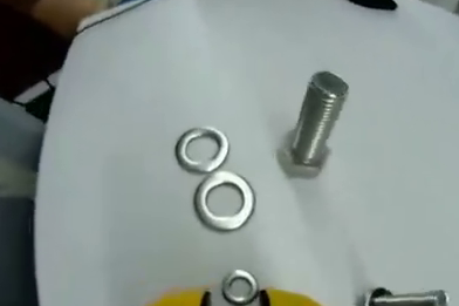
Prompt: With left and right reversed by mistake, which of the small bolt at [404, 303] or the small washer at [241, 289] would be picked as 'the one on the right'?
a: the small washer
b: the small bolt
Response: a: the small washer

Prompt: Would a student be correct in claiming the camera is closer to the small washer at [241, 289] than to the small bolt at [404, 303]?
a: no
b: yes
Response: a: no

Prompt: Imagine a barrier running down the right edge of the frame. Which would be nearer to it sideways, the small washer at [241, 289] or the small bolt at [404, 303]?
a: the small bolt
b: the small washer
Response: a: the small bolt

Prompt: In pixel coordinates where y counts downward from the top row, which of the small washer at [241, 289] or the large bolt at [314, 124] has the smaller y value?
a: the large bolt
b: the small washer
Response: a: the large bolt

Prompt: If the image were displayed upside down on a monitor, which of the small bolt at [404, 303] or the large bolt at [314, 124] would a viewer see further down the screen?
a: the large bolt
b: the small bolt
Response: a: the large bolt

